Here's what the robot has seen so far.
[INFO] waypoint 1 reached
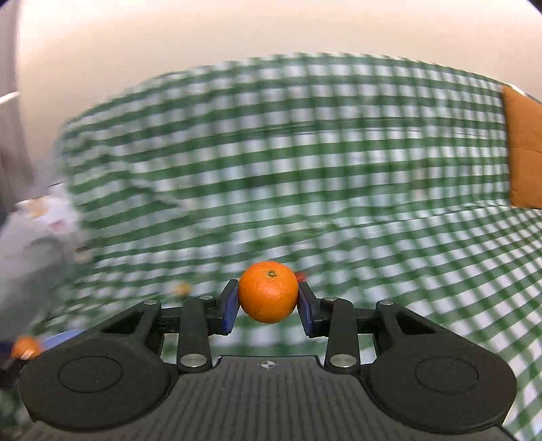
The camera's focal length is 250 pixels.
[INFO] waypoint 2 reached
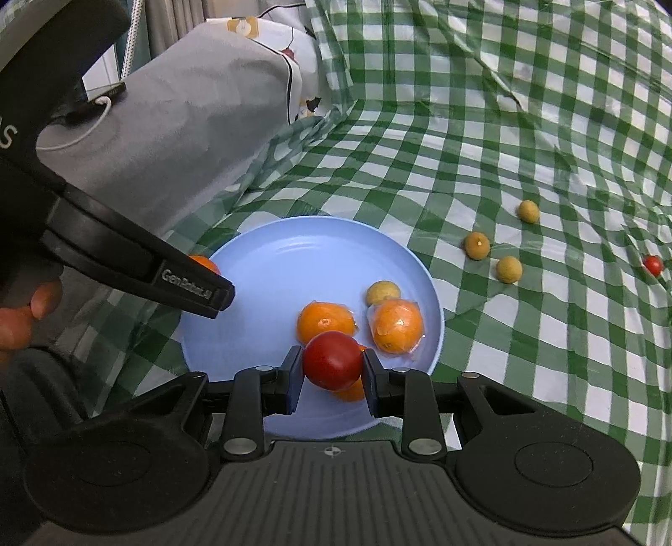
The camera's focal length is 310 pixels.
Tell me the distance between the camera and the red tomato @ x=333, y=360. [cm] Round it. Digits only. 13
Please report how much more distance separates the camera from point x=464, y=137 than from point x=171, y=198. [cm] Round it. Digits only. 12
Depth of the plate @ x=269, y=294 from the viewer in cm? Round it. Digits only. 26
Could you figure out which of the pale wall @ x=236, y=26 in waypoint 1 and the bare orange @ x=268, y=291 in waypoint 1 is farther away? pale wall
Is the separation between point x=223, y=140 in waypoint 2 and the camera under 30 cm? No.
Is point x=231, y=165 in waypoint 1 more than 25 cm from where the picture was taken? Yes.
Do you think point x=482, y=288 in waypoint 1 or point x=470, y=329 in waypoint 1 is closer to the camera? point x=470, y=329 in waypoint 1
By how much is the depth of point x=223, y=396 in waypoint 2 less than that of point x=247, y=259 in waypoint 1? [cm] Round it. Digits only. 44
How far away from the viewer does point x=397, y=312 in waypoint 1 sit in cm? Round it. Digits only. 8
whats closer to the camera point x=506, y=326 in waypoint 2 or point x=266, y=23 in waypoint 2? point x=506, y=326 in waypoint 2
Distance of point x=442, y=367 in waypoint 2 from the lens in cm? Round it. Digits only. 22
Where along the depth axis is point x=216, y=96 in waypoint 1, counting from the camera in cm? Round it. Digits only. 54
